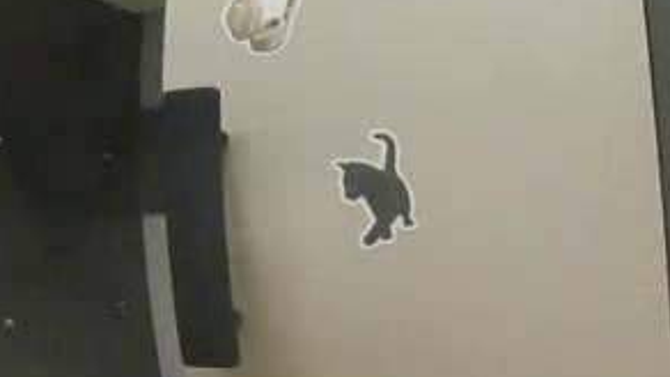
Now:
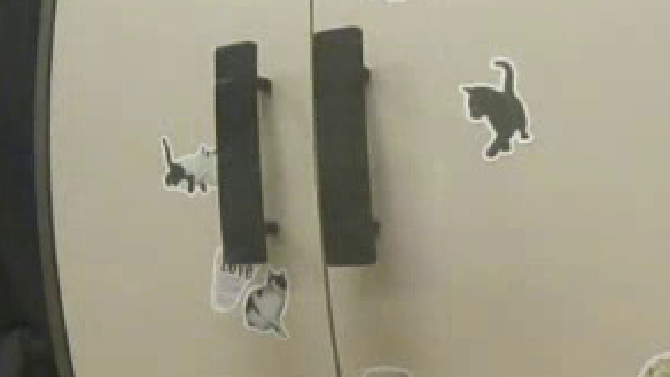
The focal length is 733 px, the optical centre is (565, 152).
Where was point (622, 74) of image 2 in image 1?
[519, 149]
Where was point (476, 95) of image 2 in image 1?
[352, 172]
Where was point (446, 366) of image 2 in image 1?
out of view
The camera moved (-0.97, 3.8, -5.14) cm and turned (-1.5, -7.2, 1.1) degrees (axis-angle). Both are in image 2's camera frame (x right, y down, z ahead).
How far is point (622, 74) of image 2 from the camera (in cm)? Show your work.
Same point in image 1: (519, 149)
Lens distortion: too large to triangulate
Depth ≈ 40.3 cm
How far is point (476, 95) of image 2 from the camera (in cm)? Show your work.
Same point in image 1: (352, 172)
Lens distortion: too large to triangulate
Depth ≈ 41.8 cm
